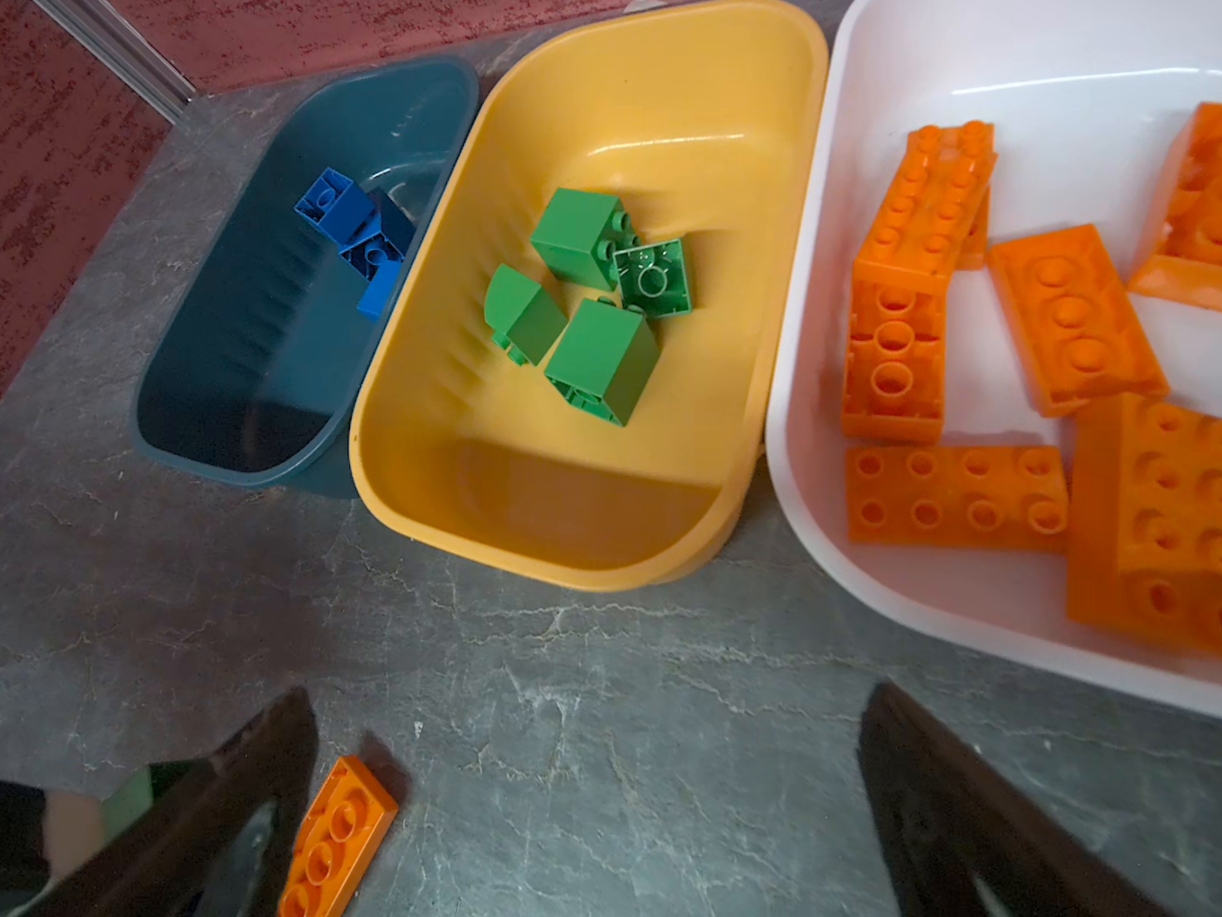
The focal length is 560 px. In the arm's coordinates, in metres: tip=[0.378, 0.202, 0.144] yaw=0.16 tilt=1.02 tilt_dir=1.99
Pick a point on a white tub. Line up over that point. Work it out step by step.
White tub: pixel (1085, 26)
Where the gripper would land: (715, 726)
Offset right in the picture: about 0.179 m
Offset up in the picture: about 0.226 m
Picture right, in the arm's axes = (cos(yaw), sin(yaw)) = (cos(0.16), sin(0.16)) = (0.987, 0.159)
Picture up, in the arm's axes = (-sin(yaw), cos(yaw)) = (-0.159, 0.987)
Move = offset right * picture right + offset up * picture up = 0.179 * (0.987, 0.159) + 0.226 * (-0.159, 0.987) = (0.141, 0.252) m
New position = tip + move = (0.378, 0.202) + (0.141, 0.252) = (0.519, 0.454) m
Length of the move = sqrt(0.141^2 + 0.252^2) = 0.289 m
Lined up before the move (within 0.02 m)? 0.289 >= 0.02, so no
